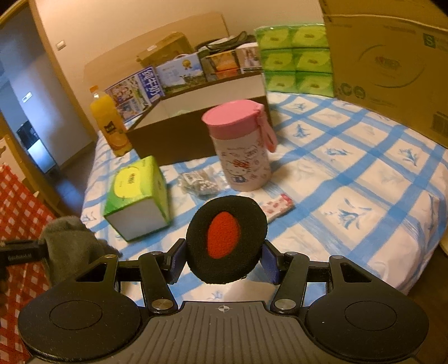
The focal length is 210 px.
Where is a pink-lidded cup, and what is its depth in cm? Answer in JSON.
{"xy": [241, 133], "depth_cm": 29.5}
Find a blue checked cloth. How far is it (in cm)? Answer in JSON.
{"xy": [364, 181], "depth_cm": 29.6}
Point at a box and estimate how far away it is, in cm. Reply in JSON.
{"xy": [136, 209], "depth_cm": 31.6}
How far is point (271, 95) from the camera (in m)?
0.667
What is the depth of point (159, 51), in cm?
131.5
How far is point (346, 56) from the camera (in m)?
0.403
